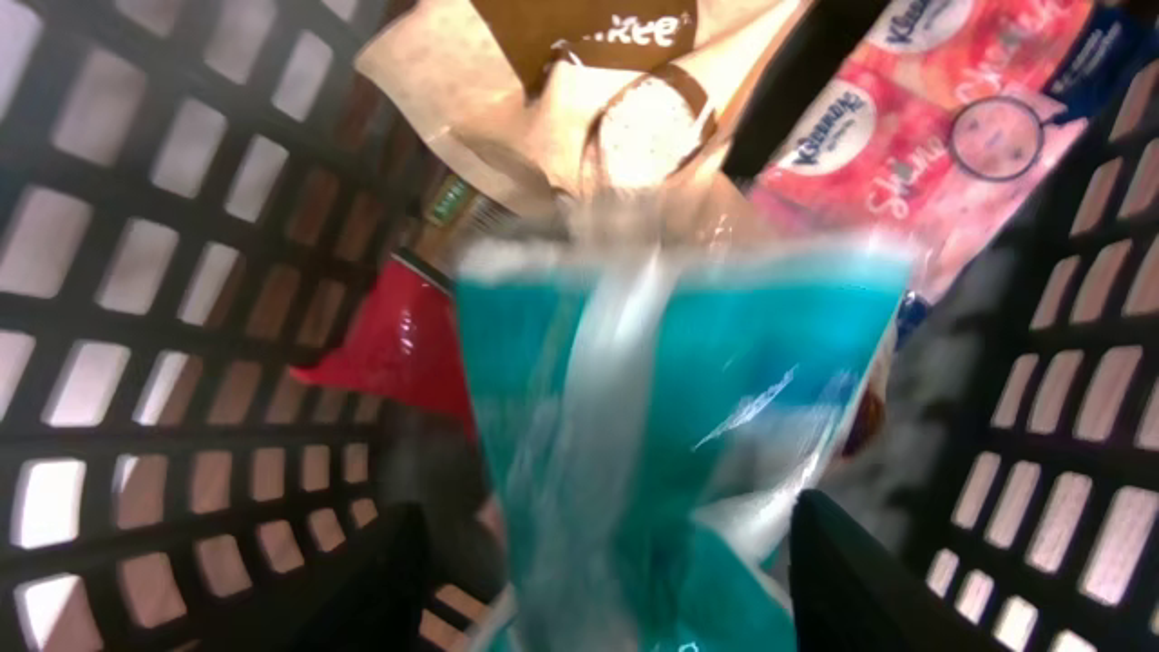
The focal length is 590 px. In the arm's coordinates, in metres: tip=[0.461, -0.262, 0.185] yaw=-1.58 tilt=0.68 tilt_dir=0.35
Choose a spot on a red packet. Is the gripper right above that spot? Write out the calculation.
Red packet: at (390, 345)
Going straight down, the gripper lands at: (664, 485)
Offset right in the picture ≈ -0.105 m
Offset up in the picture ≈ 0.049 m
Picture right, in the arm's axes = (cos(yaw), sin(yaw)) = (cos(-1.58), sin(-1.58)) = (-0.009, -1.000)
Picture up, in the arm's axes = (-sin(yaw), cos(yaw)) = (1.000, -0.009)
Move = offset right × picture right + offset up × picture up = -0.105 × (-0.009, -1.000) + 0.049 × (1.000, -0.009) = (0.050, 0.105) m
Target = tip + move = (0.461, -0.262) + (0.050, 0.105) = (0.511, -0.157) m
Distance to move = √(0.050² + 0.105²) = 0.116 m
Lined up (within 0.02 m)? 0.116 ≥ 0.02, so no
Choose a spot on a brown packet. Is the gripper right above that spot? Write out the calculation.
Brown packet: at (598, 75)
Going straight down, the gripper lands at: (664, 485)
Offset right in the picture ≈ -0.016 m
Offset up in the picture ≈ 0.132 m
Picture right, in the arm's axes = (cos(yaw), sin(yaw)) = (cos(-1.58), sin(-1.58)) = (-0.009, -1.000)
Picture up, in the arm's axes = (-sin(yaw), cos(yaw)) = (1.000, -0.009)
Move = offset right × picture right + offset up × picture up = -0.016 × (-0.009, -1.000) + 0.132 × (1.000, -0.009) = (0.132, 0.015) m
Target = tip + move = (0.461, -0.262) + (0.132, 0.015) = (0.593, -0.247) m
Distance to move = √(0.132² + 0.015²) = 0.133 m
Lined up (within 0.02 m)? 0.133 ≥ 0.02, so no
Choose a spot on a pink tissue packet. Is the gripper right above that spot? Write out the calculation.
Pink tissue packet: at (942, 127)
Going straight down, the gripper lands at: (664, 485)
Offset right in the picture ≈ 0.090 m
Offset up in the picture ≈ 0.112 m
Picture right, in the arm's axes = (cos(yaw), sin(yaw)) = (cos(-1.58), sin(-1.58)) = (-0.009, -1.000)
Picture up, in the arm's axes = (-sin(yaw), cos(yaw)) = (1.000, -0.009)
Move = offset right × picture right + offset up × picture up = 0.090 × (-0.009, -1.000) + 0.112 × (1.000, -0.009) = (0.111, -0.091) m
Target = tip + move = (0.461, -0.262) + (0.111, -0.091) = (0.572, -0.353) m
Distance to move = √(0.111² + (-0.091)²) = 0.144 m
Lined up (within 0.02 m)? 0.144 ≥ 0.02, so no
